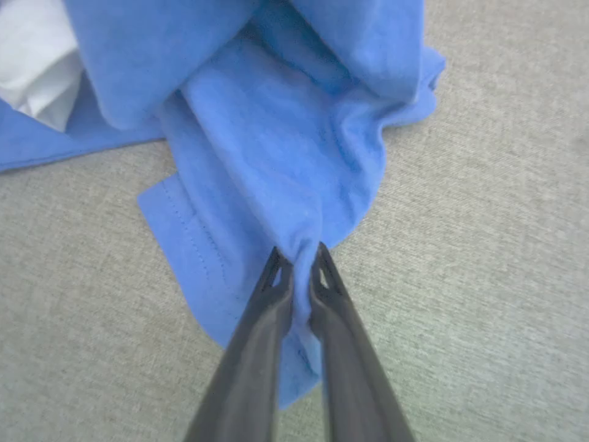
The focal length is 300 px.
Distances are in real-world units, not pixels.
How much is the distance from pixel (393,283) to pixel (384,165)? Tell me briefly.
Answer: Straight-line distance, pixel (393,283) to pixel (384,165): 4.6 cm.
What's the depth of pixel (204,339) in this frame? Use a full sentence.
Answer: Relative to the camera, pixel (204,339) sits at a depth of 11.6 cm.
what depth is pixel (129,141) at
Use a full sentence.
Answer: Looking through the camera, pixel (129,141) is about 12.6 cm away.
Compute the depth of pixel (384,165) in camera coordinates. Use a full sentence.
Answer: Pixel (384,165) appears at a camera distance of 11.8 cm.
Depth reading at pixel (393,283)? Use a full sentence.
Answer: In this image, the depth of pixel (393,283) is roughly 12.0 cm.
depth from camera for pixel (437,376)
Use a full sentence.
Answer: The distance between the camera and pixel (437,376) comes out to 11.5 cm.
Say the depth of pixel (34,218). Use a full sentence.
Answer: From the lens, pixel (34,218) is about 12.1 cm away.
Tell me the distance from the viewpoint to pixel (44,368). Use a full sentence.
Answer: Pixel (44,368) is at a depth of 11.3 cm.
